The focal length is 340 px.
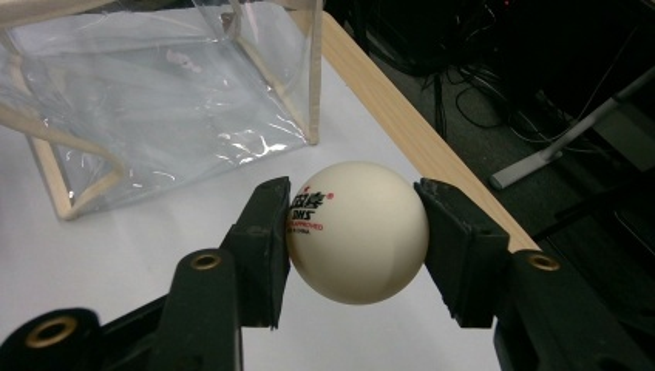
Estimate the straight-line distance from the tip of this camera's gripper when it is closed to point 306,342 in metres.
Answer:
0.195

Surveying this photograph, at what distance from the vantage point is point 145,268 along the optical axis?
0.266m

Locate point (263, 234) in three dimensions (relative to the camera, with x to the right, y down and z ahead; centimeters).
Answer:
(-1.3, 1.0, 7.0)

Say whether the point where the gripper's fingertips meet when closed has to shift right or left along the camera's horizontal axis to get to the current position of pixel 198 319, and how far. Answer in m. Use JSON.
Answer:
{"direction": "left", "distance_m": 0.029}

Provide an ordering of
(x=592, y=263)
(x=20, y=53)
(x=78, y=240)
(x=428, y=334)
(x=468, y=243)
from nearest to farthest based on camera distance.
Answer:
(x=468, y=243) → (x=78, y=240) → (x=428, y=334) → (x=20, y=53) → (x=592, y=263)

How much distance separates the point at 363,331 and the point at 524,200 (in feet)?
4.154

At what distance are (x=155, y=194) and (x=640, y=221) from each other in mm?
1023

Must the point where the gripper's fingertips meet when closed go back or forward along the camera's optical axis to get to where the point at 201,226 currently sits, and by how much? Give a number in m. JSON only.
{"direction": "forward", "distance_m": 0.184}

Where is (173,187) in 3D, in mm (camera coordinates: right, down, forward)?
(-142, 3, 310)

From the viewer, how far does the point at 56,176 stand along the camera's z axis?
0.280 m

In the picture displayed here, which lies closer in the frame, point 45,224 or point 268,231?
point 268,231

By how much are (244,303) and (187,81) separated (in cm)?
37.5

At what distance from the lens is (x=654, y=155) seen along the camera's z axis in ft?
3.655

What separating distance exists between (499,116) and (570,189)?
433 mm

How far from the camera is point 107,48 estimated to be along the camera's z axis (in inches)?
15.03

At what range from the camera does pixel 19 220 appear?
262 mm

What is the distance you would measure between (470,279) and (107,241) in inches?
11.37

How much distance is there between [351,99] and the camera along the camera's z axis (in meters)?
0.440

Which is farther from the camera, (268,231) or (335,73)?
(335,73)

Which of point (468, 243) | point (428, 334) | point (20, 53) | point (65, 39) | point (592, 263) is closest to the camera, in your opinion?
point (468, 243)

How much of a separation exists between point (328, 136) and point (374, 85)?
15.5 centimetres

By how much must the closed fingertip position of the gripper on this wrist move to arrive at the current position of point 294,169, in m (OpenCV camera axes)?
(-0.043, -0.023, 0.244)

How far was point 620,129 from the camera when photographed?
3.873ft

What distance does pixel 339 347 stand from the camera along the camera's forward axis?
0.886 ft

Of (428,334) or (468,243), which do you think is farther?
(428,334)

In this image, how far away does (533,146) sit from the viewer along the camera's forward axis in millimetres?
1501

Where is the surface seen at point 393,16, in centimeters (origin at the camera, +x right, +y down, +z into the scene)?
(29.6, -75.6, 149.9)
